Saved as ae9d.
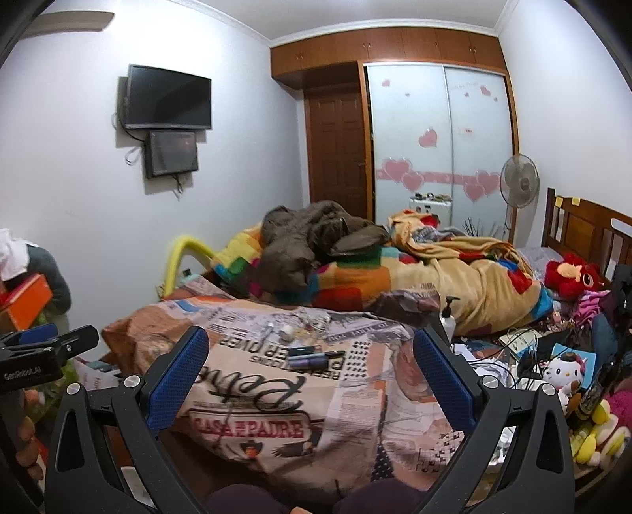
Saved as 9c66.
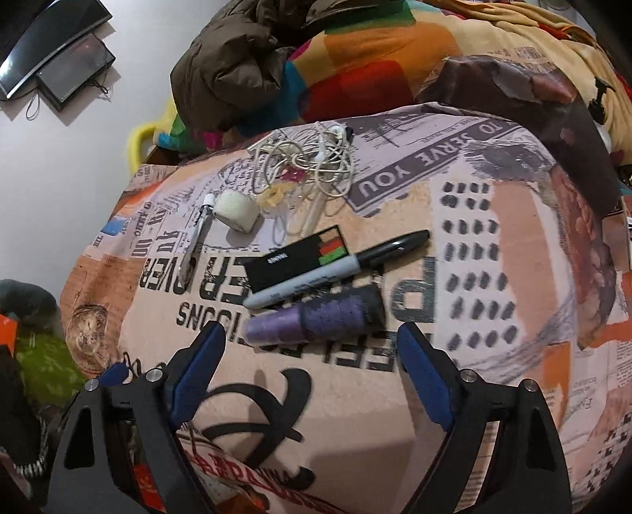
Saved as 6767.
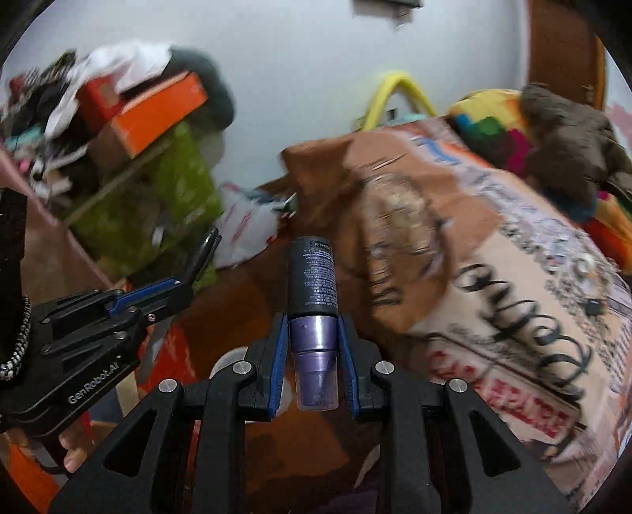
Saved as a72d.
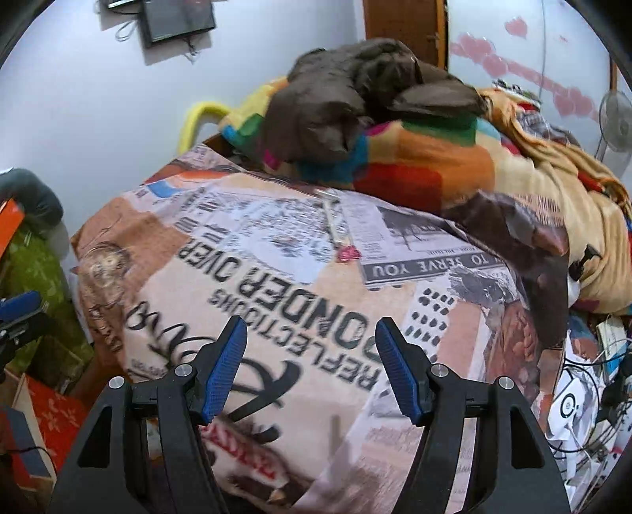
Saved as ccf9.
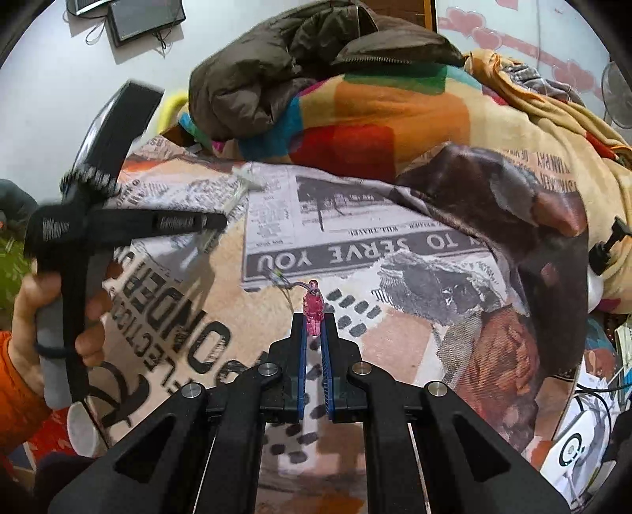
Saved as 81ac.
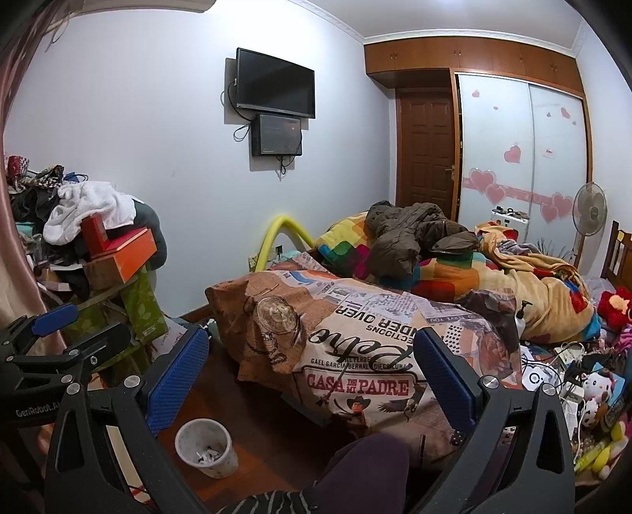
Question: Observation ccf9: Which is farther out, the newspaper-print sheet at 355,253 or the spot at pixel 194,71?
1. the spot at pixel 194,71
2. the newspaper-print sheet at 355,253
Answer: 1

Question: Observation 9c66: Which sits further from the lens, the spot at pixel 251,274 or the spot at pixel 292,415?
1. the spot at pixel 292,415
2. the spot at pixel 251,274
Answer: 2

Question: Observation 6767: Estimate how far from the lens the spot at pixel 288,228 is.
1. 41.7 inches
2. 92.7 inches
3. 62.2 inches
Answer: 1

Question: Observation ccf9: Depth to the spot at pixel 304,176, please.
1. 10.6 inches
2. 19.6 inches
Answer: 1

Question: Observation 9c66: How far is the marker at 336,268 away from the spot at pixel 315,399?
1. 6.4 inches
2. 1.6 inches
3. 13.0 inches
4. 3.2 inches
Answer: 4

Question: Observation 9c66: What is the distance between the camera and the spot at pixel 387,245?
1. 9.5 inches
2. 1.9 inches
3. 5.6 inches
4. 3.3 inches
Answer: 3

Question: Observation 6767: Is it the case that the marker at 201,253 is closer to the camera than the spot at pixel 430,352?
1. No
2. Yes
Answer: 2

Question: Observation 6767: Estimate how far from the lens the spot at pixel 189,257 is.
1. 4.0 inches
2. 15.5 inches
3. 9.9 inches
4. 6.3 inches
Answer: 4

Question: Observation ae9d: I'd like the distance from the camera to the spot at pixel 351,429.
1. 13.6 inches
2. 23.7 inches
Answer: 1

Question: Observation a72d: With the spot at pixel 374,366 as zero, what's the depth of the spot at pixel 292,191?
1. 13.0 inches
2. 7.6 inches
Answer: 2

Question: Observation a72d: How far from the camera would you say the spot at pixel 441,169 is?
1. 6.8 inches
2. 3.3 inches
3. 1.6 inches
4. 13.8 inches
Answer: 4

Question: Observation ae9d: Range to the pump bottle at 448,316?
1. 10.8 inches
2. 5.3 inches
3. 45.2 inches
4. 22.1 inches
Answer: 4

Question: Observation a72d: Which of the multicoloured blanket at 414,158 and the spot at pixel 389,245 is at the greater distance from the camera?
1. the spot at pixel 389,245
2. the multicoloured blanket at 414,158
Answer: 2

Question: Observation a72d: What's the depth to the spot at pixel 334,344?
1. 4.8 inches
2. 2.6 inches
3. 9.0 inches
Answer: 3

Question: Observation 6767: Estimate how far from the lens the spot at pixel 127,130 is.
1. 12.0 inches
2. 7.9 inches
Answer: 1

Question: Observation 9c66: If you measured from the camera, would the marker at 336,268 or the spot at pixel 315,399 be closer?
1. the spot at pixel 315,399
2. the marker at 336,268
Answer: 1

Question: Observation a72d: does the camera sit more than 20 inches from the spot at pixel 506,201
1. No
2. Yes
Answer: 1

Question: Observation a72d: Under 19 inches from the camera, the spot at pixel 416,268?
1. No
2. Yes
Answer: 2

